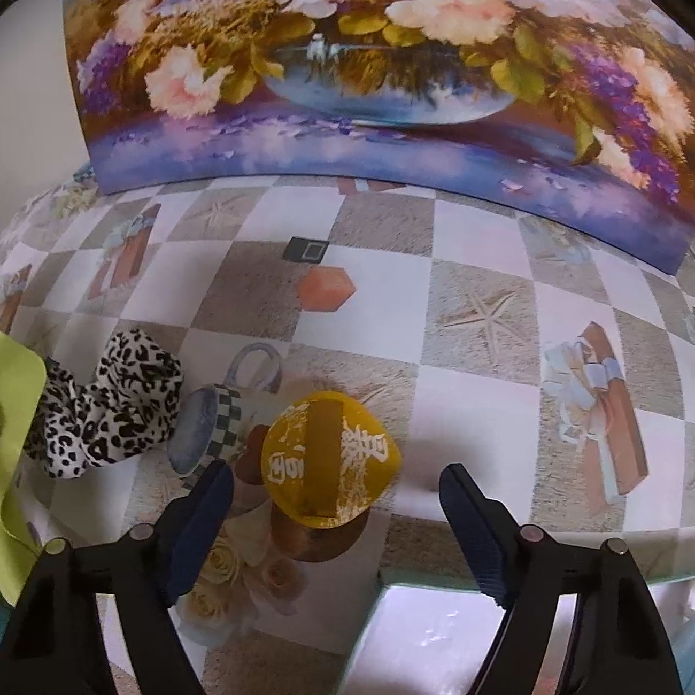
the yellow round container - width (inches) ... 1.9
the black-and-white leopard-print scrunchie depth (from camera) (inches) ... 4.8
